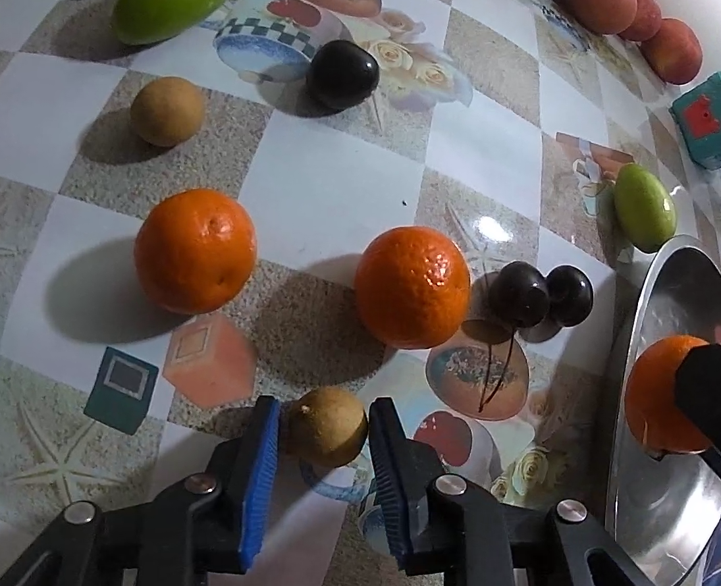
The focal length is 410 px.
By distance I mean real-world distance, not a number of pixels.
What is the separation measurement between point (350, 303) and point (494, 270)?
6.9 cm

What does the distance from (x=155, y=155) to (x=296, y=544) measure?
0.495 feet

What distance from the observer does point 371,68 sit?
144mm

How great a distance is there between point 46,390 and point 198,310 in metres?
0.064

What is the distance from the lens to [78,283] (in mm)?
112

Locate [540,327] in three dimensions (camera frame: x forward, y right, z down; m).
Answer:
(0.175, 0.084, 0.016)

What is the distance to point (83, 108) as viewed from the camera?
12.1cm

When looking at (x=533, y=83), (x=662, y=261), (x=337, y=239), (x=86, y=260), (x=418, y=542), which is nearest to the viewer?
(x=418, y=542)

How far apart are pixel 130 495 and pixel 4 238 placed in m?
0.104

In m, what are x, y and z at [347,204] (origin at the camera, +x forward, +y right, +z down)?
(0.152, -0.004, -0.034)

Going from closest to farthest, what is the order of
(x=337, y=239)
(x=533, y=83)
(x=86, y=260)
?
(x=86, y=260)
(x=337, y=239)
(x=533, y=83)

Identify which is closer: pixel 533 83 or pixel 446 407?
pixel 446 407

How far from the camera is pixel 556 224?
191 millimetres

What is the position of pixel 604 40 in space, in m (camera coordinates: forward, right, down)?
(0.272, 0.234, -0.233)

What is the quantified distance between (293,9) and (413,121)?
8.4 centimetres

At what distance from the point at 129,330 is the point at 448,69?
19.1cm

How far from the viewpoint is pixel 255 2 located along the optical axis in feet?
0.511

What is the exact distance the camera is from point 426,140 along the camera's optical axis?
0.561 feet

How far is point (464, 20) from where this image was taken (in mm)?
199

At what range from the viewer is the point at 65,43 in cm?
12.1

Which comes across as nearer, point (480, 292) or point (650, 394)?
point (650, 394)

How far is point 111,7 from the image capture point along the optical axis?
0.131 m
